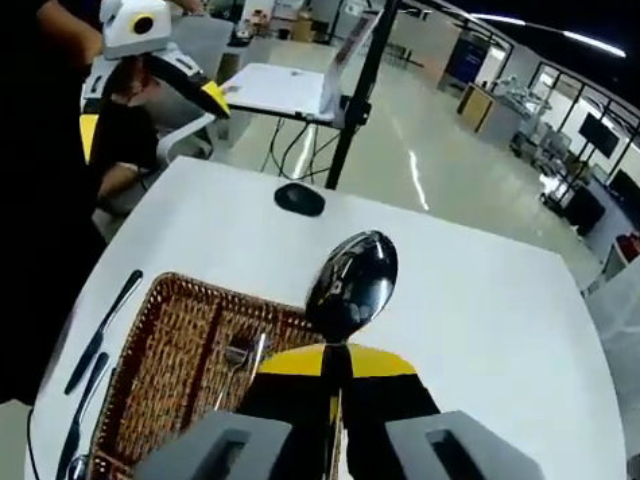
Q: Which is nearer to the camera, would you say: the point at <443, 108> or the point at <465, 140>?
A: point at <465, 140>
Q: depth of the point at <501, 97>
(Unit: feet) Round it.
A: 13
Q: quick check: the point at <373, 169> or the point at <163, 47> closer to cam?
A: point at <163, 47>
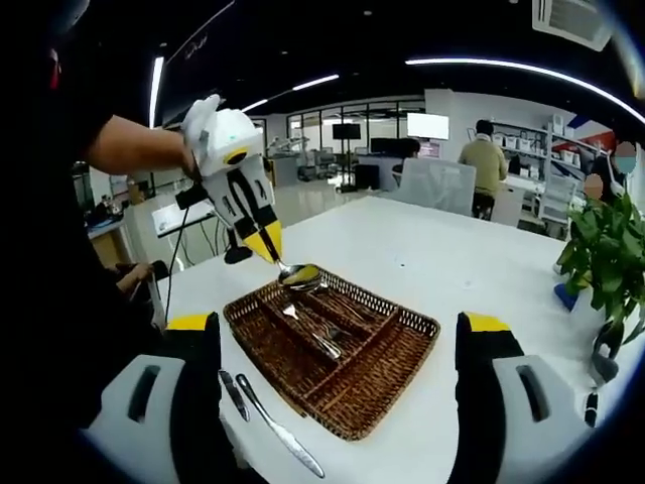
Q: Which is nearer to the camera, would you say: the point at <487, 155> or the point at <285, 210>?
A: point at <487, 155>
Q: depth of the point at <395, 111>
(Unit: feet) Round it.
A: 16
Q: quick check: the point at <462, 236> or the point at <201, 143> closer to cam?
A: point at <201, 143>
